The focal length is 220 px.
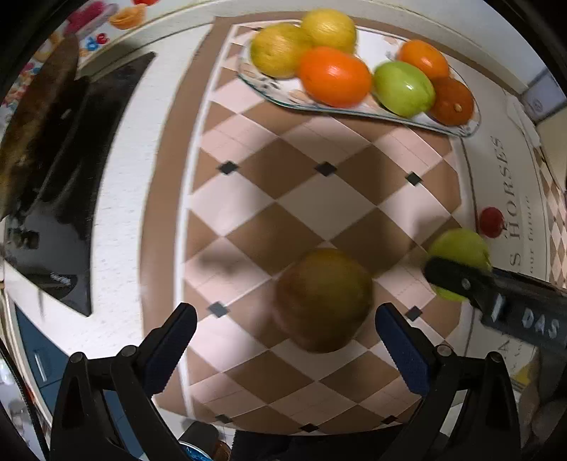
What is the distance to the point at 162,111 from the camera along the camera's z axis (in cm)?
19.0

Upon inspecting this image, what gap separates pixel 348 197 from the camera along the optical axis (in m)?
0.170

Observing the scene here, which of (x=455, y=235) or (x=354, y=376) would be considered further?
(x=354, y=376)

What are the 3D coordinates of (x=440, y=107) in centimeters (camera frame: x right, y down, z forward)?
(14.3, -12.3, 13.3)

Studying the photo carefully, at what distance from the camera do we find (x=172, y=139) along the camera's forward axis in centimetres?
18.4

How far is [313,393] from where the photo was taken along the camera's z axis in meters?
0.156

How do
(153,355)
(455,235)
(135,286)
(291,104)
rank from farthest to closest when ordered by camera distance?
(135,286), (291,104), (455,235), (153,355)

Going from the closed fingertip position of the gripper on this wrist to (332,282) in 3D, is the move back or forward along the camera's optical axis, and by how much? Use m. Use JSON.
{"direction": "back", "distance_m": 0.018}

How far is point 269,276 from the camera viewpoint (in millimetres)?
168

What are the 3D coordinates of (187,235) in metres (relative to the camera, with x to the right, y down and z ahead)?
(-0.083, -0.004, 0.174)

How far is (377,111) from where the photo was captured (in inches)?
6.41

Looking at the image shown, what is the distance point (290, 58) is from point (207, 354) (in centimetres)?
26.7

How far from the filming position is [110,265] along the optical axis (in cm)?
17.7

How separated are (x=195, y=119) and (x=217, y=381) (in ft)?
0.837

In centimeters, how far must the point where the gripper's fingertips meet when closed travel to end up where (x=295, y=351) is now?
6.4

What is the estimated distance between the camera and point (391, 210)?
16.7 centimetres

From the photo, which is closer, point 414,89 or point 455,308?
point 414,89

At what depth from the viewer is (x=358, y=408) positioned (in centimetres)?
15.2

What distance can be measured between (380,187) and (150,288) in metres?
0.227

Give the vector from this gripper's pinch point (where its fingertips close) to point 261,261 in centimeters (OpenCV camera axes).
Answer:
(-1.8, -1.9, 3.9)

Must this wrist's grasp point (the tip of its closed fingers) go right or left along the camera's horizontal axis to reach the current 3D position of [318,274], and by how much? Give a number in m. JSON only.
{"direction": "right", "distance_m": 0.018}

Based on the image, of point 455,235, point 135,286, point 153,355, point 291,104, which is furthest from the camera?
point 135,286

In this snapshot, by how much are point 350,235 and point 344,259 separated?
50 millimetres

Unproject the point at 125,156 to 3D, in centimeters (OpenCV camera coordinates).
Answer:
(-18.4, -9.8, 18.8)

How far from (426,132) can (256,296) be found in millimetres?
232

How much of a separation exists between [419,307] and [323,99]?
192 millimetres
